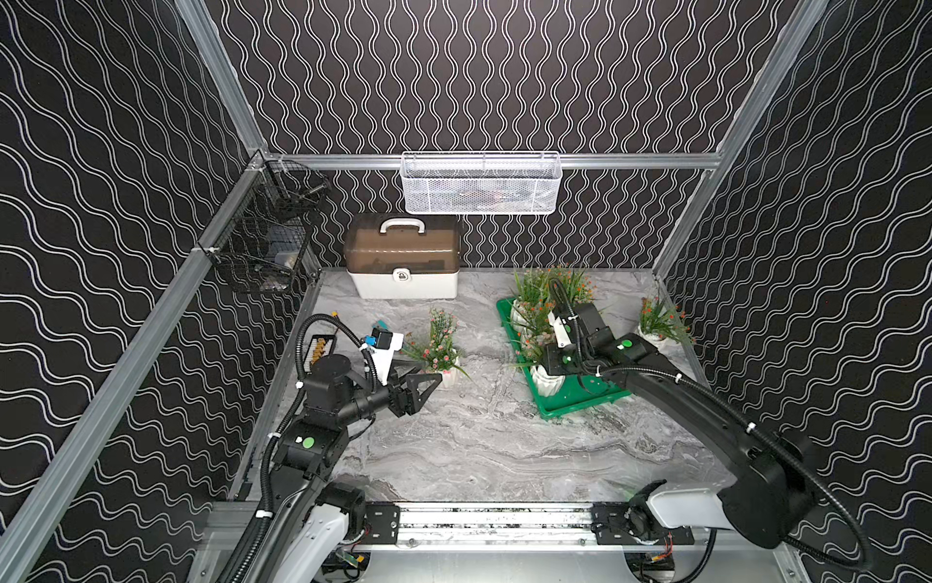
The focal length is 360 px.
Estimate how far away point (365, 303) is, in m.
1.14
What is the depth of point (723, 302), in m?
0.95
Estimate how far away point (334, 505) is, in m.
0.65
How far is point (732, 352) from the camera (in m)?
0.91
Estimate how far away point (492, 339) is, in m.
1.05
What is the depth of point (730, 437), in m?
0.44
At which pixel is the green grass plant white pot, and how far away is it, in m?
(533, 293), 1.012 m
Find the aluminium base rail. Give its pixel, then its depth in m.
(478, 520), 0.771 m
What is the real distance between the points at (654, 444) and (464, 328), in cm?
56.9
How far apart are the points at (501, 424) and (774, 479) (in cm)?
56.4
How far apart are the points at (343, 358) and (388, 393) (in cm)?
10.5
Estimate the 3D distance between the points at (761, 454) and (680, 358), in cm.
65.0
